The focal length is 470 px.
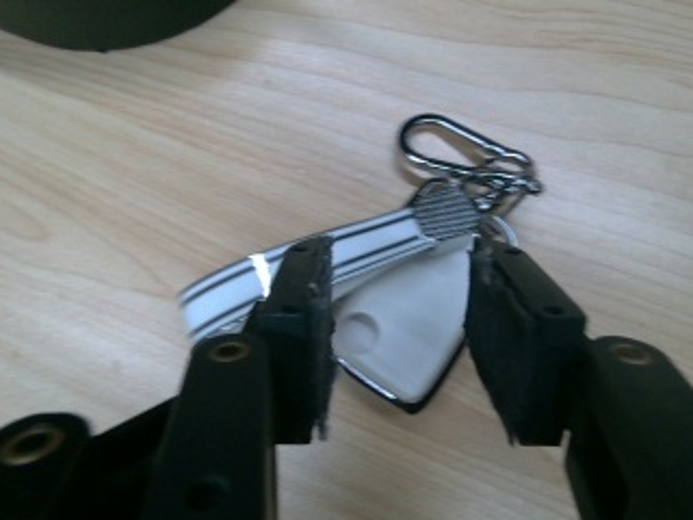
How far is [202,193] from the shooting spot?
162 millimetres

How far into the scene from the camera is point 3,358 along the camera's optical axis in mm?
160

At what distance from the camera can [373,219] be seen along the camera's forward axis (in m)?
0.136

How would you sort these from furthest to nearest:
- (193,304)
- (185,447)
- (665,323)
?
(665,323) → (193,304) → (185,447)

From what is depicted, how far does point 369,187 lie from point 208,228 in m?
0.056

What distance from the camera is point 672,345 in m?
0.150

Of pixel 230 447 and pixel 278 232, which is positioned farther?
pixel 278 232

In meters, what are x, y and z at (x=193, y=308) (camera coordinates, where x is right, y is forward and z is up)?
(-0.042, 0.130, -0.013)

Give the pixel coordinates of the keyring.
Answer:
(403, 323)

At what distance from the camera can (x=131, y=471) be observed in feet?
0.204

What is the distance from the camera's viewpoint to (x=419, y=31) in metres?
0.164

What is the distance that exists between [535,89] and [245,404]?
0.487ft

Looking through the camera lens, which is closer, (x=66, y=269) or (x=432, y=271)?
(x=432, y=271)

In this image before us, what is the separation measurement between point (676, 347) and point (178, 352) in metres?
0.164

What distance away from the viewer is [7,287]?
162 mm

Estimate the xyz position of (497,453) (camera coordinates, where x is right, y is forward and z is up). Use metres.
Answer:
(0.048, 0.149, -0.062)

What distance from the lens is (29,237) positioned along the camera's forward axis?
16.4 centimetres

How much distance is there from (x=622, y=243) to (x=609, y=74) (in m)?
0.059
